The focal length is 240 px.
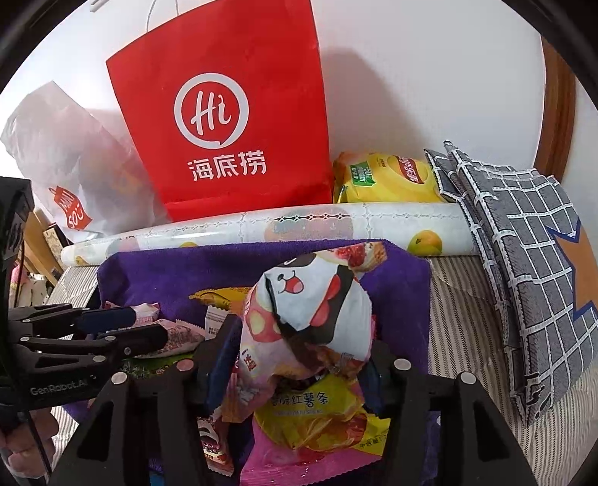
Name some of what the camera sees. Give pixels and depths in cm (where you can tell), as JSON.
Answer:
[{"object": "grey checked cushion", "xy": [526, 262]}, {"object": "magenta packet", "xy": [297, 468]}, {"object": "yellow sweet-potato strip pack", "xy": [320, 418], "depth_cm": 8.4}, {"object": "yellow tea pack", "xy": [385, 178], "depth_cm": 26.5}, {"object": "red paper bag", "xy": [221, 120], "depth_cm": 20.1}, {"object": "pink cartoon-face snack bag", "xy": [313, 307], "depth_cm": 7.4}]

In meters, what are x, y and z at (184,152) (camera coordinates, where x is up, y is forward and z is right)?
(0.104, 0.228, -0.127)

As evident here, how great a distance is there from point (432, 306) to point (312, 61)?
0.239m

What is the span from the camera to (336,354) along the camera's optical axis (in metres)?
0.072

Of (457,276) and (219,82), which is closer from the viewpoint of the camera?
(219,82)

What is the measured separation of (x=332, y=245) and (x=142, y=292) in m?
0.222

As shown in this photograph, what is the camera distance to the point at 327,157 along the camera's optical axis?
0.733 ft

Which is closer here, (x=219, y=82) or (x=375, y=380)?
(x=375, y=380)

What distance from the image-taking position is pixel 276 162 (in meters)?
0.228

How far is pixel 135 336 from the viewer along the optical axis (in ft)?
0.372

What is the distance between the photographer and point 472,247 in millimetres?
204

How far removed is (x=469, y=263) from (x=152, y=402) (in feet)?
0.968

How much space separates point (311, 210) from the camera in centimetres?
22.8

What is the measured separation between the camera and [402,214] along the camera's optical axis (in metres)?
0.218

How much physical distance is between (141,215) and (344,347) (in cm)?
33.8

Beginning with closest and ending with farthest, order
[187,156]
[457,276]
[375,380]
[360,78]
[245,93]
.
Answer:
[375,380], [245,93], [457,276], [187,156], [360,78]

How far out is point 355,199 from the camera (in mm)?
252

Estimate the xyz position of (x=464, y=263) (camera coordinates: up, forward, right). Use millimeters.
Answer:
(-19, 216, 187)
